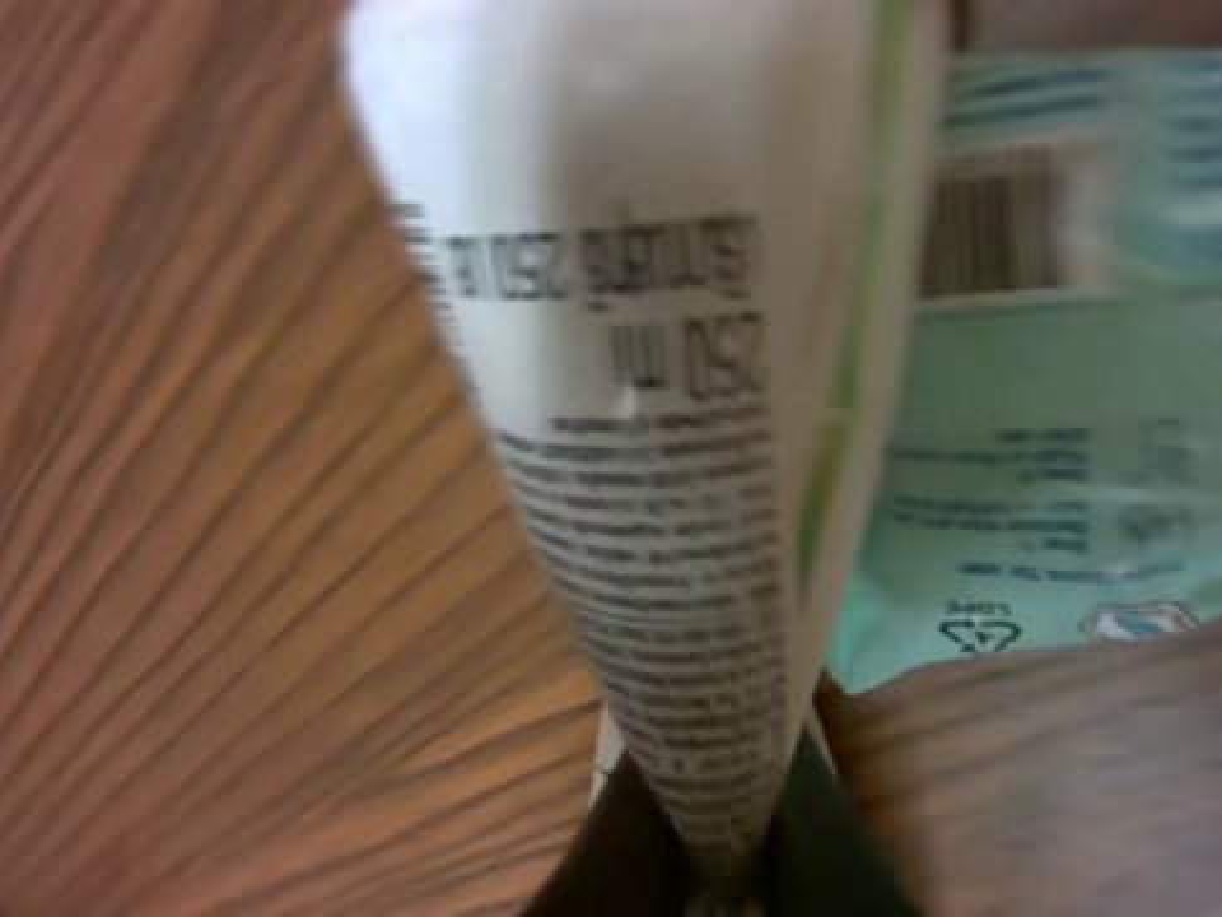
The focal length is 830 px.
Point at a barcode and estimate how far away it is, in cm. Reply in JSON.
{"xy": [999, 240], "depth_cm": 9.9}
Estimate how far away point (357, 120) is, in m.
0.12
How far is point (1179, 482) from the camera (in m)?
0.10
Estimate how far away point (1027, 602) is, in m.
0.11
